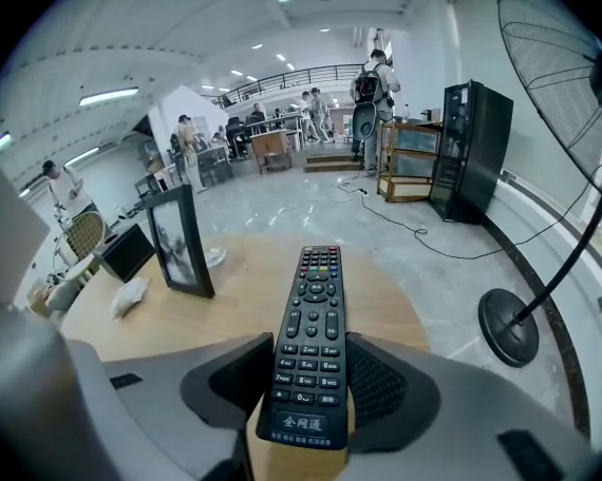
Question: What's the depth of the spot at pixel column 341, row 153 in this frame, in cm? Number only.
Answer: 278.2

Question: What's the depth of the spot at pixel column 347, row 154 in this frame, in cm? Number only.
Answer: 266.4

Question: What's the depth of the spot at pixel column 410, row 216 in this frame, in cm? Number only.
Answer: 112.1

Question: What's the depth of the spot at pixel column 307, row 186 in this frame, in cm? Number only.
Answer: 201.1

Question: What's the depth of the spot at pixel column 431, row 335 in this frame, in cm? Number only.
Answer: 43.4

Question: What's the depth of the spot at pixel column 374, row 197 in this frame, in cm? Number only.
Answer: 147.4

